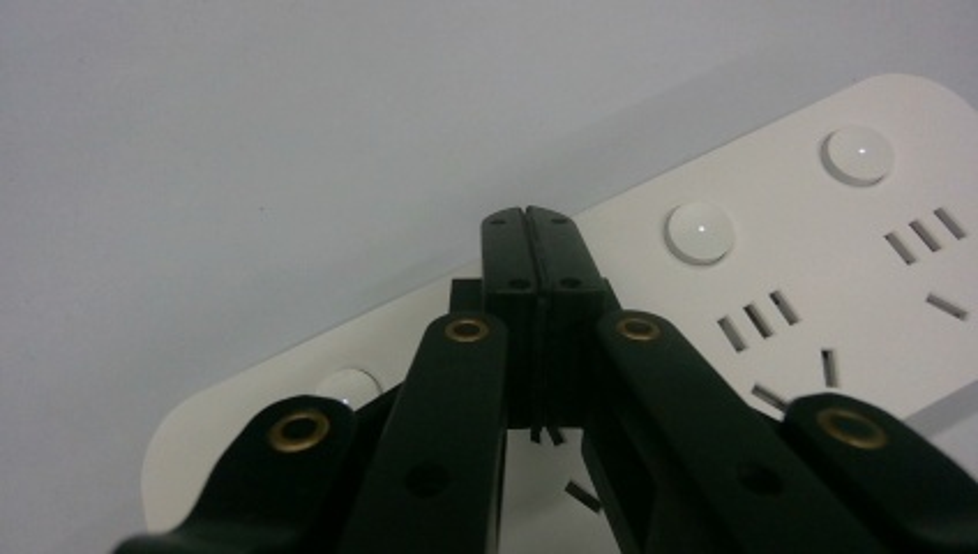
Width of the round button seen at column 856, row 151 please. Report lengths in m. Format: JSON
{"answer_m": 0.016}
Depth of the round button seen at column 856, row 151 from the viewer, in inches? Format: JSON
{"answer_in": 4.5}
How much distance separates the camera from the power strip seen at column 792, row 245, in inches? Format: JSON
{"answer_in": 4.3}
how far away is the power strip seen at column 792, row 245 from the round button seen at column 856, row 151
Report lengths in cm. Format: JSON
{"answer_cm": 2.9}
